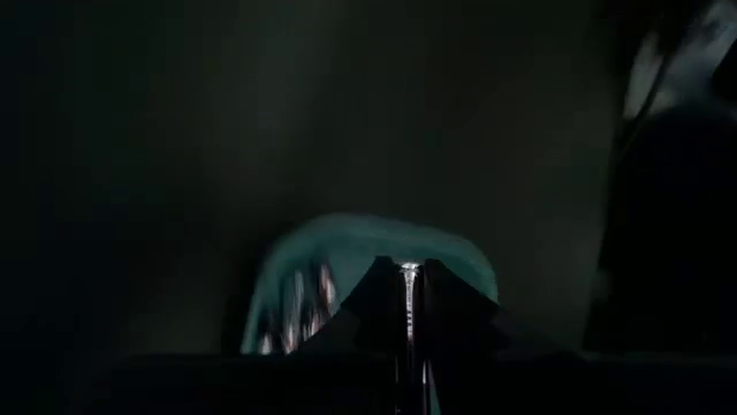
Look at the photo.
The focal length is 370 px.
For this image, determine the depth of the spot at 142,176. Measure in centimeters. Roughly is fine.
Approx. 17 cm
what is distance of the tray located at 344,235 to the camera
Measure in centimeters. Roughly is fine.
Approx. 20 cm
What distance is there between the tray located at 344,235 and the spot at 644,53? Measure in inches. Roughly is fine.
Approx. 13 in
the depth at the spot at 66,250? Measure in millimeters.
Approx. 154 mm
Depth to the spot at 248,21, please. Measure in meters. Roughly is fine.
Approx. 0.19 m
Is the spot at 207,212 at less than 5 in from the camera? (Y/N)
N
